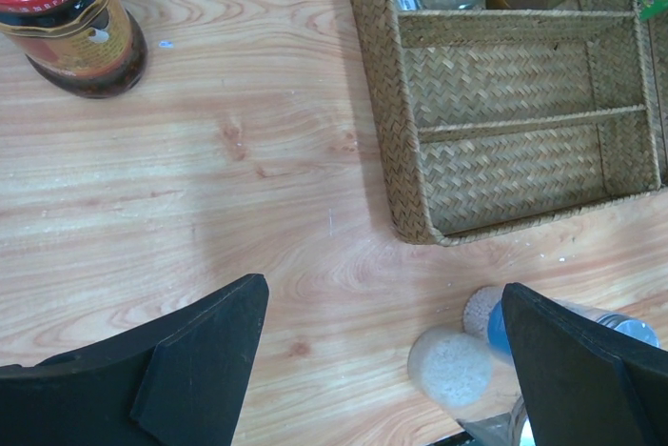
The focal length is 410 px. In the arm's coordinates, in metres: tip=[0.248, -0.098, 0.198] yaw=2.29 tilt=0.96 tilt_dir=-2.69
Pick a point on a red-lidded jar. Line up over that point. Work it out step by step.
Red-lidded jar: pixel (78, 37)
Where the gripper would land: (300, 264)
Gap right in the image ≈ -0.124 m
Gap up in the image ≈ 0.112 m
Image right, in the arm's axes = (cos(yaw), sin(yaw)) = (cos(2.29), sin(2.29)) = (-0.659, 0.752)
Image up, in the arm's axes = (-sin(yaw), cos(yaw)) = (-0.752, -0.659)
Move = gap right * image right + gap up * image up = -0.124 * (-0.659, 0.752) + 0.112 * (-0.752, -0.659) = (-0.003, -0.167) m
Goal = tip + move = (0.248, -0.098) + (-0.003, -0.167) = (0.245, -0.265) m
Length of the move = sqrt((-0.003)^2 + (-0.167)^2) = 0.167 m
Already lined up (within 0.02 m)? 0.167 >= 0.02, so no
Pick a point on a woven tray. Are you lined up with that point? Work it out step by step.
Woven tray: pixel (493, 167)
Where the gripper would land: (300, 264)
Gap right in the image ≈ 0.179 m
Gap up in the image ≈ 0.092 m
Image right, in the arm's axes = (cos(yaw), sin(yaw)) = (cos(2.29), sin(2.29)) = (-0.659, 0.752)
Image up, in the arm's axes = (-sin(yaw), cos(yaw)) = (-0.752, -0.659)
Move = gap right * image right + gap up * image up = 0.179 * (-0.659, 0.752) + 0.092 * (-0.752, -0.659) = (-0.187, 0.074) m
Goal = tip + move = (0.248, -0.098) + (-0.187, 0.074) = (0.061, -0.024) m
Length of the move = sqrt((-0.187)^2 + 0.074^2) = 0.201 m
Lined up (within 0.02 m)? 0.201 >= 0.02, so no
